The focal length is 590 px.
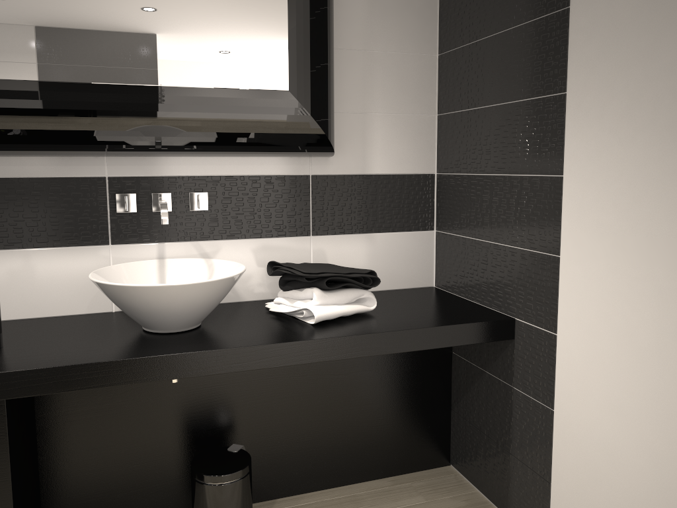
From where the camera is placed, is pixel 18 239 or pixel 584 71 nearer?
pixel 584 71

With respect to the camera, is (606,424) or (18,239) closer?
(606,424)

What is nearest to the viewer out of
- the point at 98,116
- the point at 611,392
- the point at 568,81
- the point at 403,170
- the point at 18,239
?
the point at 611,392

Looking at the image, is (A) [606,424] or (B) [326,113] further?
(B) [326,113]

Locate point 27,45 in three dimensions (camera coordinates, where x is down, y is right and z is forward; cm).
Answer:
(-64, -106, 200)

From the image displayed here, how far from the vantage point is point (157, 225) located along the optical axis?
96.4 inches

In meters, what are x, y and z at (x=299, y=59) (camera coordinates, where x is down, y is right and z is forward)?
(-0.69, -0.16, 2.32)

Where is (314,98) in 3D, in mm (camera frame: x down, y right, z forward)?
(-551, -97, 2367)

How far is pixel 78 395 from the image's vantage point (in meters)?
2.24

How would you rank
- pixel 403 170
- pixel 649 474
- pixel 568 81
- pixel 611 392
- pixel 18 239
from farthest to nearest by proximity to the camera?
pixel 403 170 → pixel 18 239 → pixel 568 81 → pixel 611 392 → pixel 649 474

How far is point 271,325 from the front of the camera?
2.21 m

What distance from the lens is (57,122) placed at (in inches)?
81.8

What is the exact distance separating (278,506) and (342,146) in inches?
62.9

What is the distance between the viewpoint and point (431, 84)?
279 cm

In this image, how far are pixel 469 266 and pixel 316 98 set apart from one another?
3.25 feet

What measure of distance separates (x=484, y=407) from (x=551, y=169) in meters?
1.09

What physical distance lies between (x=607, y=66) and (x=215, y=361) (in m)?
1.55

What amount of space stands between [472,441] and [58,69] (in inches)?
89.0

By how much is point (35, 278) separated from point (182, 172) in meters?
0.71

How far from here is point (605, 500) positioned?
1893mm

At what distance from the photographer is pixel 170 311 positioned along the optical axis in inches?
79.0

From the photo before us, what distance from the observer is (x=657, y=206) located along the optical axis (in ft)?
5.44

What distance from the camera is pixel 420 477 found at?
2735 mm
